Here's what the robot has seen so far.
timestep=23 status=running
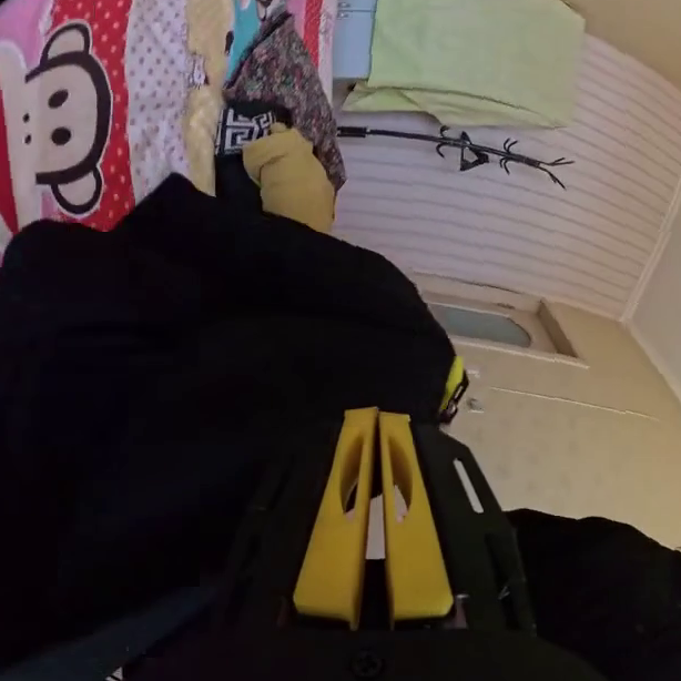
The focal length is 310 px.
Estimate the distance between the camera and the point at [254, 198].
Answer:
48.7 centimeters
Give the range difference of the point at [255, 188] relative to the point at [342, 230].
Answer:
-187.1 centimeters
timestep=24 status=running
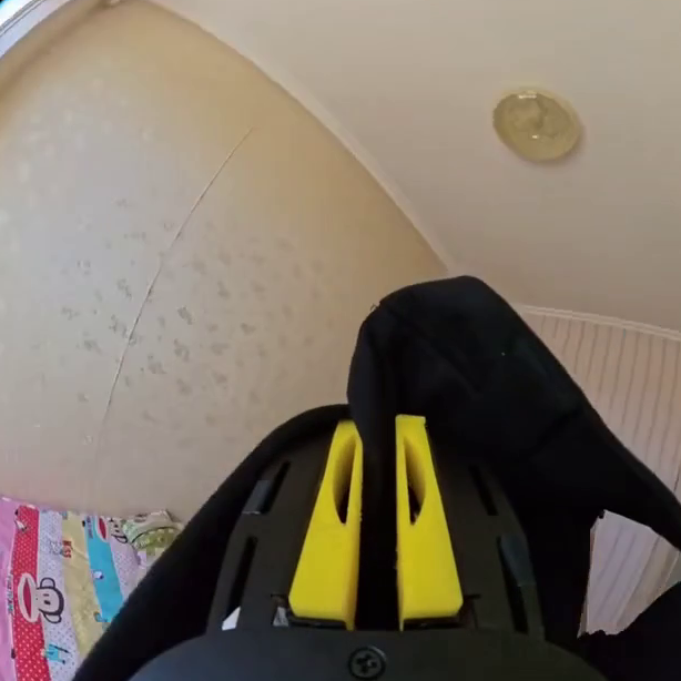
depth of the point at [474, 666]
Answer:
3.1 centimeters
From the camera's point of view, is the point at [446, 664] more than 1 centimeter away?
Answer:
yes
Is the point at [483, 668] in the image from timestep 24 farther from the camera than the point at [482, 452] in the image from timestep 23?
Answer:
no
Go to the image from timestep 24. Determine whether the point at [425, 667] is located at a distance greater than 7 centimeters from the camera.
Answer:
no
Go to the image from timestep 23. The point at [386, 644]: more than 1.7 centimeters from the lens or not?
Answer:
yes
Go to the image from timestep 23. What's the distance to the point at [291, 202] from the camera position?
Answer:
51.3 centimeters
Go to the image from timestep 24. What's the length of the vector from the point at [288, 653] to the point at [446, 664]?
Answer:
3.0 centimeters
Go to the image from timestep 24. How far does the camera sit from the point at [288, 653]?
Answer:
3.8 centimeters
